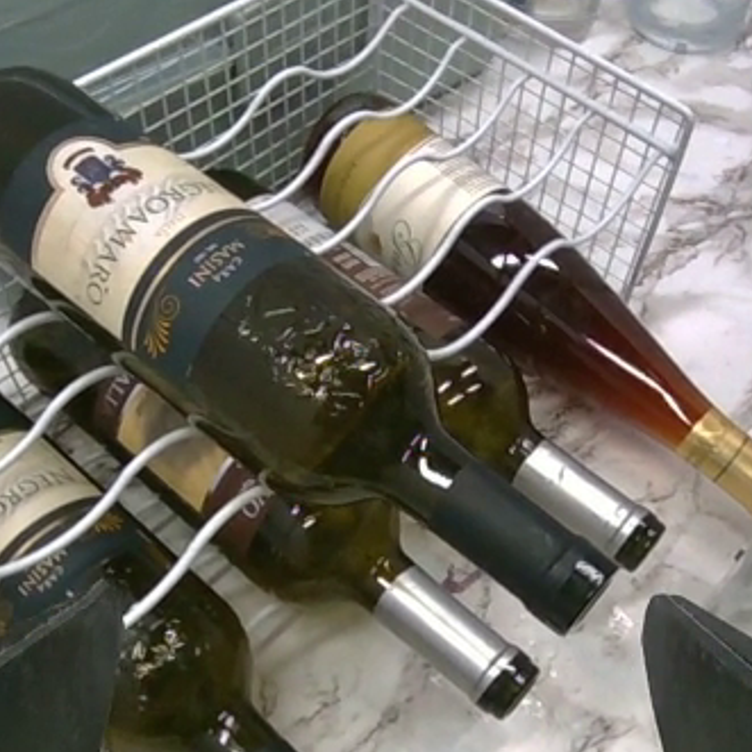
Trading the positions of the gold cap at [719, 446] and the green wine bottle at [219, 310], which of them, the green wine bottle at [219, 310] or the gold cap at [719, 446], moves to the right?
the green wine bottle
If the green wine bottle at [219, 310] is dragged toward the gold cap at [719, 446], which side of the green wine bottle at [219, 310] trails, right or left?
left
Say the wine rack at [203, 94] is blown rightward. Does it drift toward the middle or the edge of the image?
the middle
